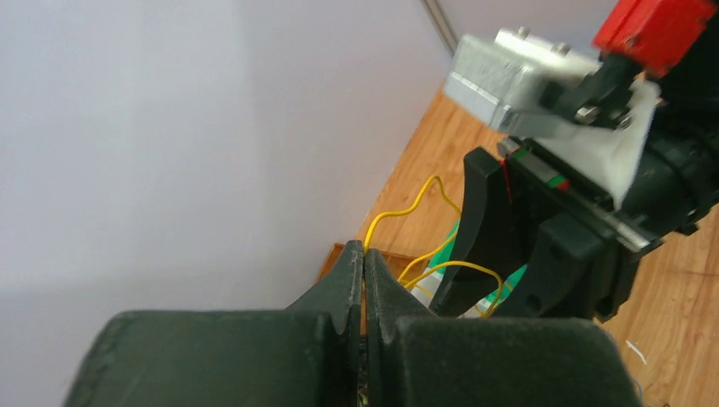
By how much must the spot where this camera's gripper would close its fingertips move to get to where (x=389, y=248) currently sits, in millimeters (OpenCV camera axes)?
(54, 73, 679)

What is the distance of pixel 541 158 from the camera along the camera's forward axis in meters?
0.162

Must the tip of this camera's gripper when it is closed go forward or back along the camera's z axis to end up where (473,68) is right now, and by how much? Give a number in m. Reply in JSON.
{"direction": "back", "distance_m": 0.020}

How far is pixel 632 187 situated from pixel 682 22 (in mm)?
64

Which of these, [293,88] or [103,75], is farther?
[293,88]

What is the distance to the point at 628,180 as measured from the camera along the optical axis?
5.42 inches

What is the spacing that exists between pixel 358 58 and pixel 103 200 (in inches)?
22.59

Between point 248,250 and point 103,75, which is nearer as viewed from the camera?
point 103,75

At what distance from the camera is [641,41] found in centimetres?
11.1

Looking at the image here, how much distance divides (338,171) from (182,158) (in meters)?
0.337

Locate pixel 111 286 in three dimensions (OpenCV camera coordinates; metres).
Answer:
(-0.409, 0.127, 0.581)

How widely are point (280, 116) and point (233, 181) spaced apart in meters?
0.159

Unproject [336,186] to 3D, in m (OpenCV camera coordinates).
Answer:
(-0.069, -0.047, 0.849)

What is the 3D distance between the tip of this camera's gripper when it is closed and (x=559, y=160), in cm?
9.1

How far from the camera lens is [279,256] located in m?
0.781

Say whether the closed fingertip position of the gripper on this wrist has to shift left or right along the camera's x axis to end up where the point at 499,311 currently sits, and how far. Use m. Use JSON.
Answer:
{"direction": "right", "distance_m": 0.068}

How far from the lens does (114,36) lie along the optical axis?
1.741 ft

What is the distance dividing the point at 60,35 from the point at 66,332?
0.431 metres

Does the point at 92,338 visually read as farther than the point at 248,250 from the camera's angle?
No

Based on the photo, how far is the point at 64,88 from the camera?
50.3 cm

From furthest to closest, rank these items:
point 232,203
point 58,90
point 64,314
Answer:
point 232,203 → point 64,314 → point 58,90

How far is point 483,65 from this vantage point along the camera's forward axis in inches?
4.93

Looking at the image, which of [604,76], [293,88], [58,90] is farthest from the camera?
[293,88]

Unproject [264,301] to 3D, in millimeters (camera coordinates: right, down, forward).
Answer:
(-216, 199, 774)

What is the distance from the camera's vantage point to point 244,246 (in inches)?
28.44

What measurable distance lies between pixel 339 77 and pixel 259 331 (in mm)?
826

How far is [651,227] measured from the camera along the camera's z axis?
155 mm
